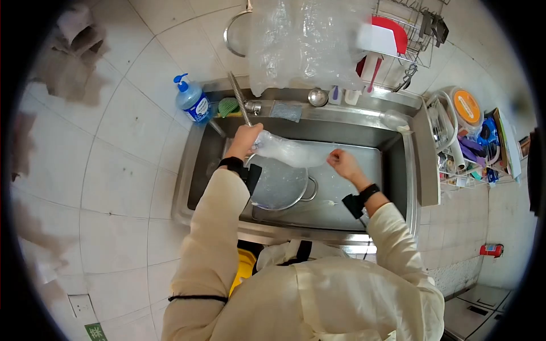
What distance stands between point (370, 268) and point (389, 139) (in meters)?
0.601

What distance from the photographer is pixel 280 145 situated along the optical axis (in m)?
0.507

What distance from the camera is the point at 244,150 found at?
1.341 feet

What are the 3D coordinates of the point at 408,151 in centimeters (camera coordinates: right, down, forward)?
(52.7, -8.2, 54.5)

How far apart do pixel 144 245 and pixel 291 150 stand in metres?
0.623

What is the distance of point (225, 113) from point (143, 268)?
0.698m

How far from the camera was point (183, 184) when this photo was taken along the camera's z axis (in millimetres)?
643

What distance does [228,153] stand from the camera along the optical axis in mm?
392

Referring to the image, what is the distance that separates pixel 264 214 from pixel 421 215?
0.653 metres

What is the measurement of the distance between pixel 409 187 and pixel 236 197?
2.001 ft

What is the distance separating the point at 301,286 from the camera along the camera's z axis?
20.8 centimetres

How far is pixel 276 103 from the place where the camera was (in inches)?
26.29

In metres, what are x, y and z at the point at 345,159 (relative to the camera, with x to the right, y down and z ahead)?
(0.192, -0.035, 0.460)

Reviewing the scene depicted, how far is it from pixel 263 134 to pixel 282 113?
0.729ft

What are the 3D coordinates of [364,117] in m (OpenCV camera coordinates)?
(0.354, -0.219, 0.610)

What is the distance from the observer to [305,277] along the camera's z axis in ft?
0.741

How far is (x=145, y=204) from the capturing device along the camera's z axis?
0.493 meters

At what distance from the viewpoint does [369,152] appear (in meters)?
0.729

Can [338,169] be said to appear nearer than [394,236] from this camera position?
No
